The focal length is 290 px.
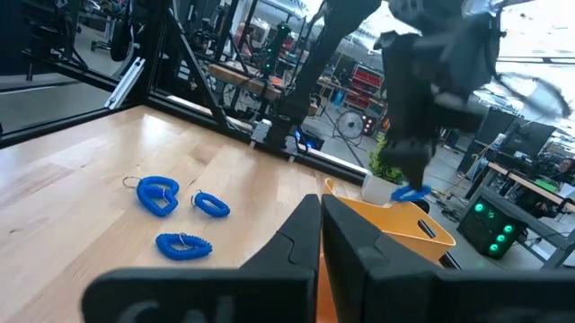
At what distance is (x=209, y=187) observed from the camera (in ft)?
1.643

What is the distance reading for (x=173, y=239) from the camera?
0.343 meters

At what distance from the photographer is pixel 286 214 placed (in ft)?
1.670

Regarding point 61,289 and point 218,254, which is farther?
point 218,254

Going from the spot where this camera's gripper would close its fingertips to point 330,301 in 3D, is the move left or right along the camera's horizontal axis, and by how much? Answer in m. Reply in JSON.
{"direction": "right", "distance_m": 0.037}

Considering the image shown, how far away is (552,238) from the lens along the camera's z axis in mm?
2564

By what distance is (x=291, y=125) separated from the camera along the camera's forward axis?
2.494ft

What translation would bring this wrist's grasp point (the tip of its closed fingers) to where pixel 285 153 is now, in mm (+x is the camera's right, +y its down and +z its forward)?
(-16, -41, 673)

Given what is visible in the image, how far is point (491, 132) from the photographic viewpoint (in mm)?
3638

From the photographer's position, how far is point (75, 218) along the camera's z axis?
326 millimetres

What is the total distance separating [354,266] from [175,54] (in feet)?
2.824

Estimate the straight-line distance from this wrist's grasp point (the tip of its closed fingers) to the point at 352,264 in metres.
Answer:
0.043

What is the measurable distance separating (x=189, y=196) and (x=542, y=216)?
11.433 feet

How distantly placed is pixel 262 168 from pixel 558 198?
2.795 metres

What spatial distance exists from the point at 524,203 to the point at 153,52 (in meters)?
3.506

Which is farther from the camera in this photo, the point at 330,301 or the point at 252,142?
the point at 252,142

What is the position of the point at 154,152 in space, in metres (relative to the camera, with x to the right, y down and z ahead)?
(-0.251, -0.019, 0.547)

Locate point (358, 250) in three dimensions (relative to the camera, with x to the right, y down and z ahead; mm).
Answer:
(16, 20, 65)

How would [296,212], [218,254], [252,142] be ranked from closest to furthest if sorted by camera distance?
[296,212] → [218,254] → [252,142]

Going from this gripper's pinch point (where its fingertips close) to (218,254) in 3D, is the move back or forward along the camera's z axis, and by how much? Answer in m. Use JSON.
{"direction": "forward", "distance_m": 0.247}

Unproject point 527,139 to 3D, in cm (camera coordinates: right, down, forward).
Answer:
(274.3, -26.0, 329.3)

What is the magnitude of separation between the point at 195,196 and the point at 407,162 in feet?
0.971

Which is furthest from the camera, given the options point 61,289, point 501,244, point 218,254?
point 501,244

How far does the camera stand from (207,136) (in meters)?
0.730

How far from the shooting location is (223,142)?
73.9 cm

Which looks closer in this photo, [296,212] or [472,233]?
[296,212]

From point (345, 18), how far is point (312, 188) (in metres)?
0.363
